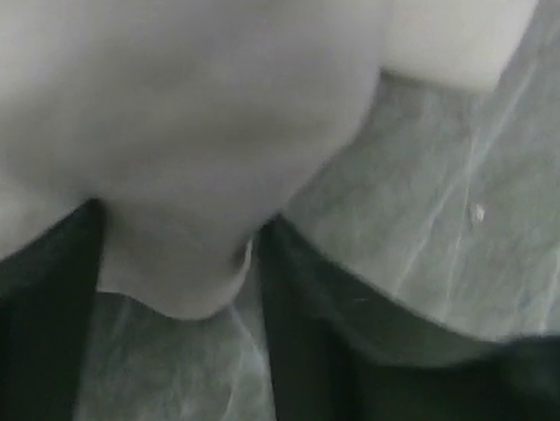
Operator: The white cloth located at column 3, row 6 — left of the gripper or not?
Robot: Yes.
